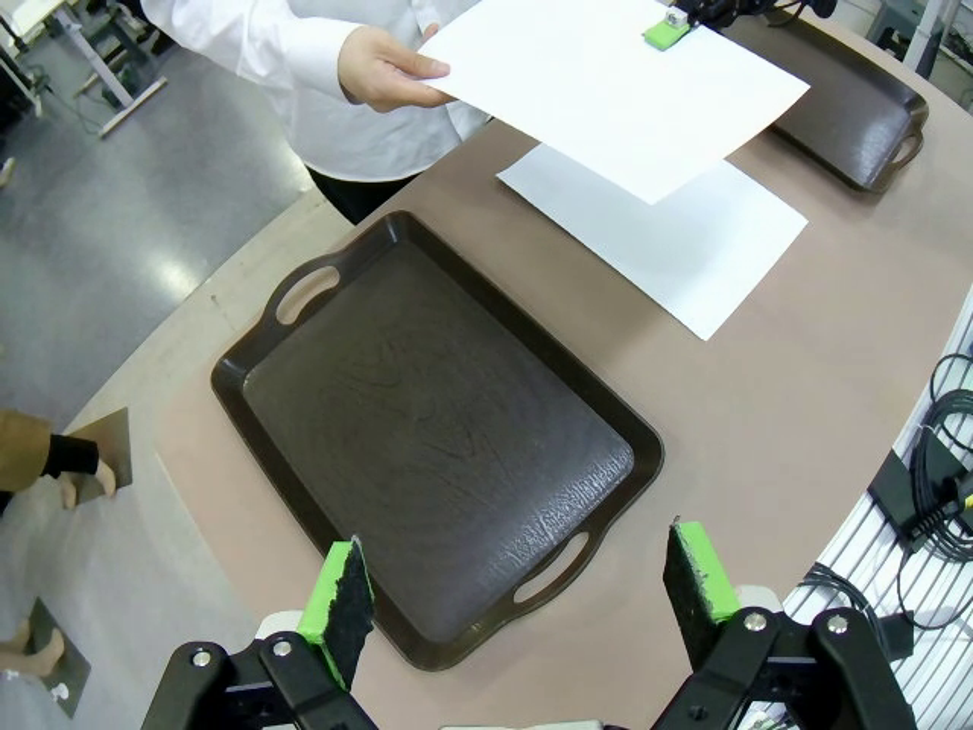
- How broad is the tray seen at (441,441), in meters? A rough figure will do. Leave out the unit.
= 0.29
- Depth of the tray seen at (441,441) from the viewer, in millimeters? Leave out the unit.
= 509
